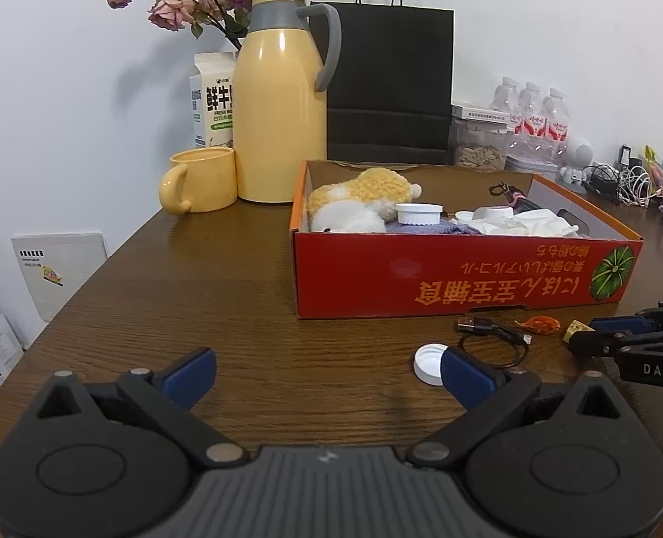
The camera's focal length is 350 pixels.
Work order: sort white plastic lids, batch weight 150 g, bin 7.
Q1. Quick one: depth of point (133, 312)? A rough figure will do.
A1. About 26 centimetres.

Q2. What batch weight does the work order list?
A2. 150 g

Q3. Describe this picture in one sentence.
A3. A gripper faces a dark wooden table holding a red and orange cardboard box of odds and ends, with a yellow pitcher and mug behind it and a cable and white lid in front.

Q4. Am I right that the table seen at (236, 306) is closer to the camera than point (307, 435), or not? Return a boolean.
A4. False

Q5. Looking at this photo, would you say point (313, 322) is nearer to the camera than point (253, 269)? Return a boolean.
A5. True

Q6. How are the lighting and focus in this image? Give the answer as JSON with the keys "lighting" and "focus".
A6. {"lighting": "even indoor light", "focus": "mostly clear"}

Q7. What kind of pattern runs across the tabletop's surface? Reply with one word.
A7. Woodgrain

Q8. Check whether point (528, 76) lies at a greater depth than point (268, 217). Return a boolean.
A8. True

